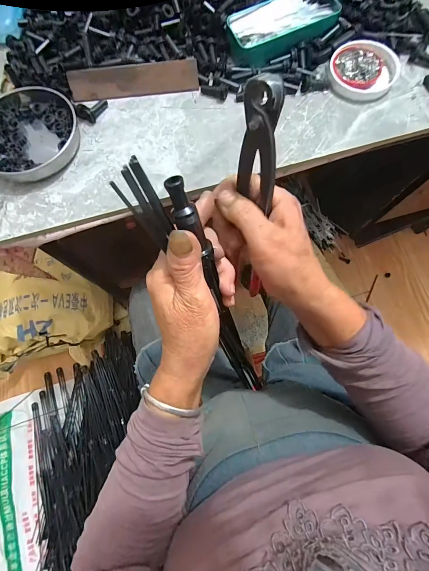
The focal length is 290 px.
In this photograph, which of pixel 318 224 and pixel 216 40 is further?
pixel 318 224

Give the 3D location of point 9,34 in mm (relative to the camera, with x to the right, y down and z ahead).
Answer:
(-327, -401, 433)

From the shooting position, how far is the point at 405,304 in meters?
1.136

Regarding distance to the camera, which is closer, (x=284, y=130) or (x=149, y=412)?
(x=149, y=412)

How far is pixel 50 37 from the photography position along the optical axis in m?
0.408

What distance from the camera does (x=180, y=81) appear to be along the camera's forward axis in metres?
0.401

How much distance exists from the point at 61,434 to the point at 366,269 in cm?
128.1

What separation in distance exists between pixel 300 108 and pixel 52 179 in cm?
35.3

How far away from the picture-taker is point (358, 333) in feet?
0.824

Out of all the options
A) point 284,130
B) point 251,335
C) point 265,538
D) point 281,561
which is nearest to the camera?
point 281,561

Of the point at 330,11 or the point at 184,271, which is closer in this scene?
the point at 184,271

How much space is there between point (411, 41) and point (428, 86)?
0.082 m

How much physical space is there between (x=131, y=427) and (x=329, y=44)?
551mm

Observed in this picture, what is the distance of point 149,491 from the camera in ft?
0.793

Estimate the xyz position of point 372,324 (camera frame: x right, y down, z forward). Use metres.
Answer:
(0.134, 0.033, 0.253)

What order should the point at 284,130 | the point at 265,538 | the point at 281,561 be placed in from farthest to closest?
the point at 284,130
the point at 265,538
the point at 281,561

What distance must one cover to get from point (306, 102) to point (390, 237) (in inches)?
38.21

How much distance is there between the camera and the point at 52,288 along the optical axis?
35.03 inches

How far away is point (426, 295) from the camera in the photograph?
1.141 m

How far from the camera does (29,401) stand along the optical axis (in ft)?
3.406

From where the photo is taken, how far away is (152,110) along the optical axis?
1.323 ft

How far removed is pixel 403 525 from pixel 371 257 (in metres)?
1.128

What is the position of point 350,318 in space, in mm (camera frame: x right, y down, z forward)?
(115, 28, 251)
